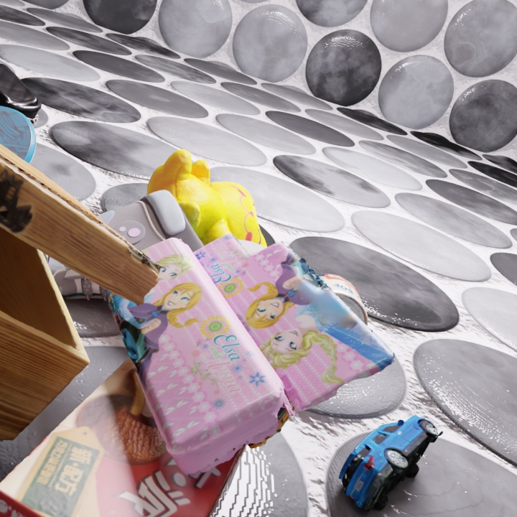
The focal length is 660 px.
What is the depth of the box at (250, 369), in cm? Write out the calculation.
Opposite edges: (166, 448), (368, 326)
Actual size ≈ 17.9 cm
Size in the image = √((368 − 166)² + (448 − 326)²) = 236 px
Depth = focal length × actual size / size in the image = 660 × 17.9 / 236 = 50.1 cm
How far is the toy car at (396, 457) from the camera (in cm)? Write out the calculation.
Opposite edges: (349, 497), (428, 419)
Actual size ≈ 9.5 cm
Size in the image = √((428 − 349)² + (497 − 419)²) = 111 px
Depth = focal length × actual size / size in the image = 660 × 9.5 / 111 = 56.5 cm
